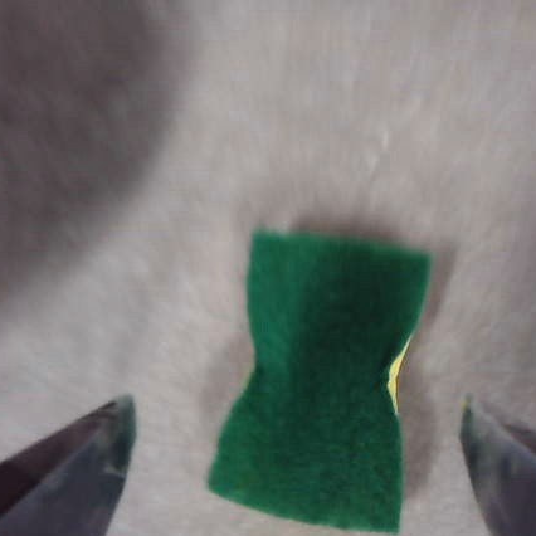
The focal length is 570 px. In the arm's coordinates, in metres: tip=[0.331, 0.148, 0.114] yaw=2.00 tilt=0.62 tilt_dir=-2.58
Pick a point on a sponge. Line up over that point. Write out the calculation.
Sponge: pixel (322, 379)
Where the gripper would land: (314, 420)
Error right in the image ≈ 0.002 m
Error up in the image ≈ 0.014 m
Image right, in the arm's axes = (cos(yaw), sin(yaw)) = (cos(2.00), sin(2.00)) = (-0.416, 0.909)
Image up, in the arm's axes = (-sin(yaw), cos(yaw)) = (-0.909, -0.416)
Move = error right × image right + error up × image up = 0.002 × (-0.416, 0.909) + 0.014 × (-0.909, -0.416) = (-0.014, -0.004) m
Goal = tip + move = (0.331, 0.148) + (-0.014, -0.004) = (0.317, 0.144) m
Distance to move = √((-0.014)² + (-0.004)²) = 0.015 m
Lined up to begin with (within 0.02 m)? 0.015 < 0.02, so yes
